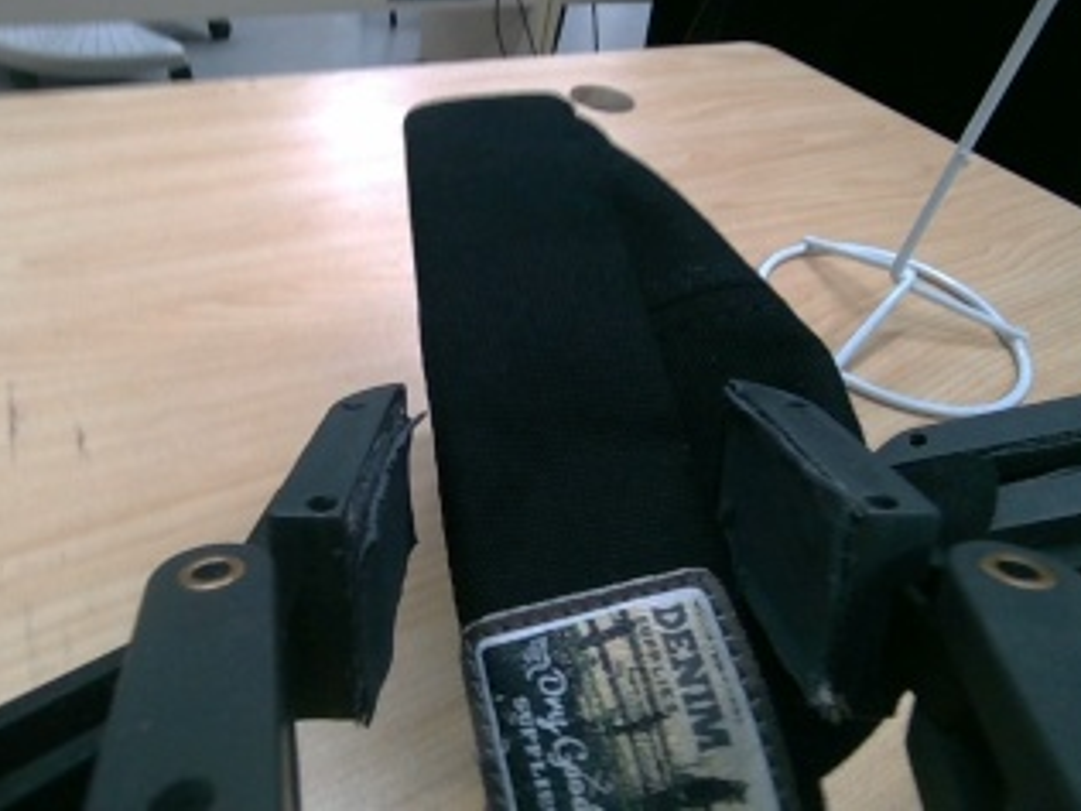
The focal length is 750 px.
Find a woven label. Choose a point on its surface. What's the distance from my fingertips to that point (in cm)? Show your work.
Where the fingertips would meet: at (552, 450), depth ≈ 11.4 cm
Woven label: at (627, 692), depth ≈ 8.3 cm
Forward = object depth - fingertip depth = 8.3 - 11.4 = -3.1 cm
Right of the fingertips ≈ 0.6 cm
Down from the fingertips ≈ 2.5 cm
Straight-line distance = sqrt(forward^2 + right^2 + down^2) = sqrt((-3.1)^2 + 0.6^2 + 2.5^2) = 4.0 cm
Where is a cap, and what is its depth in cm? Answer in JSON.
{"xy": [569, 333], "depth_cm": 13.7}
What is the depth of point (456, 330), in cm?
12.9
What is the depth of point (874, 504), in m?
0.07
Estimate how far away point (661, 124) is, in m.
0.53
